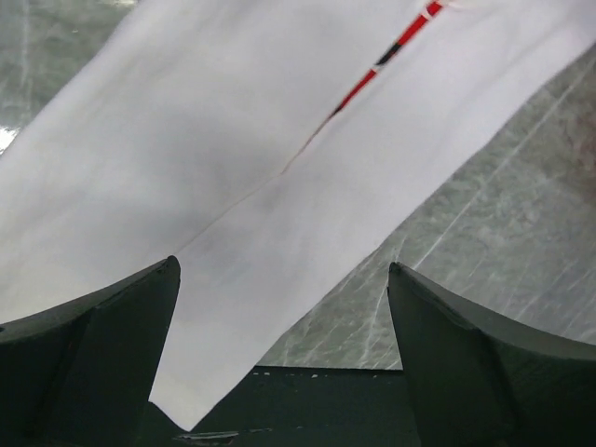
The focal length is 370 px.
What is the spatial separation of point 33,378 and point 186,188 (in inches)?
6.87

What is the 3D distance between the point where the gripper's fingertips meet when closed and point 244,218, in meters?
0.115

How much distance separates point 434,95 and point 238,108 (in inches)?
6.17

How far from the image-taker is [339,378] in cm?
36.3

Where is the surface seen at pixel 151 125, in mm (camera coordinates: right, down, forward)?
(-84, -59, 211)

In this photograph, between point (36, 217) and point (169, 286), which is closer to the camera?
point (169, 286)

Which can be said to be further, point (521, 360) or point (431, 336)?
point (431, 336)

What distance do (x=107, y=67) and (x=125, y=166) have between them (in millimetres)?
54

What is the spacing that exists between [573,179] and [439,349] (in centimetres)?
41.8

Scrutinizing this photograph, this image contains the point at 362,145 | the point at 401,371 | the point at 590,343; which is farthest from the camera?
the point at 590,343

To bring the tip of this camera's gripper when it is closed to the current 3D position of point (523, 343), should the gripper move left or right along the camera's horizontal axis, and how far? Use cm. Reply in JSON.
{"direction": "right", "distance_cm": 5.0}

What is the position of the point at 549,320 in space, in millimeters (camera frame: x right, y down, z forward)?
(356, 133, 507)

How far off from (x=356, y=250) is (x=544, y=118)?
22.6cm

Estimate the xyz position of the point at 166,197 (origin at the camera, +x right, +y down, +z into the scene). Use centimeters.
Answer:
(-8.3, -1.8, 23.0)

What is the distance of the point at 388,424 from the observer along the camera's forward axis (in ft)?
1.416

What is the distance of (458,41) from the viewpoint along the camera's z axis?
27.3 centimetres

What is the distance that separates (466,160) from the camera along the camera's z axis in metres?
0.323

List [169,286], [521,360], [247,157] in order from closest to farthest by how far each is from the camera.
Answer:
[521,360]
[169,286]
[247,157]

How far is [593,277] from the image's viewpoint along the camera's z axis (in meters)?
0.512

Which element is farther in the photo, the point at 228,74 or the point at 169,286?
the point at 228,74

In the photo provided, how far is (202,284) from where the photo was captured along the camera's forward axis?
26.4 cm

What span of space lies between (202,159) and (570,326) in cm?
59.7

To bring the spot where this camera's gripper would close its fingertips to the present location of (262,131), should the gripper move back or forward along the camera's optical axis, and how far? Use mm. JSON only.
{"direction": "forward", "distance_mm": 90}

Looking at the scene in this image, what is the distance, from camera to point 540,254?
1.417ft

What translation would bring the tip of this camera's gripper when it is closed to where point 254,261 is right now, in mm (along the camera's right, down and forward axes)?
(-26, 9, 125)

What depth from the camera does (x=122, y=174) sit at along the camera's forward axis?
0.704 feet

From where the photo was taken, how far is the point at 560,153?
0.374 meters
